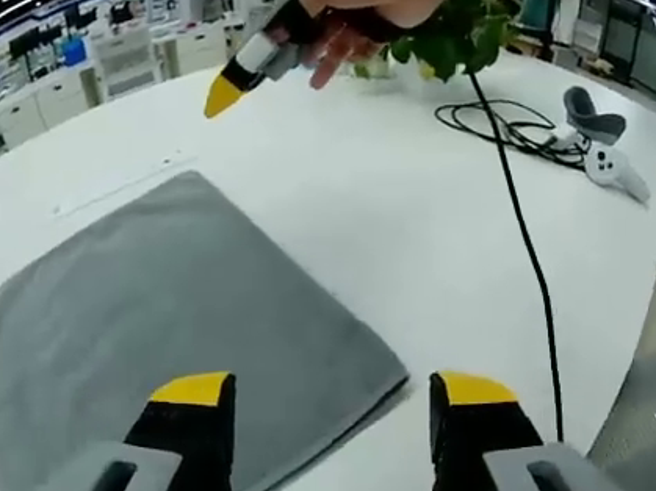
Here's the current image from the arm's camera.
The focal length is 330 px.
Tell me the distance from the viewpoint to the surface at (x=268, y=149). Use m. 0.473
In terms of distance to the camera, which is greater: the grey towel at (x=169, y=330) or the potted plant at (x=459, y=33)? potted plant
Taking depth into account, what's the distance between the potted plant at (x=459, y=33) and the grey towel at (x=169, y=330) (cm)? 63.7
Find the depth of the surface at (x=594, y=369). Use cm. 20.0
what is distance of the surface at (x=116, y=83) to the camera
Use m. 1.964
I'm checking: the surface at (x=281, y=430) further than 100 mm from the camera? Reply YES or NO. YES
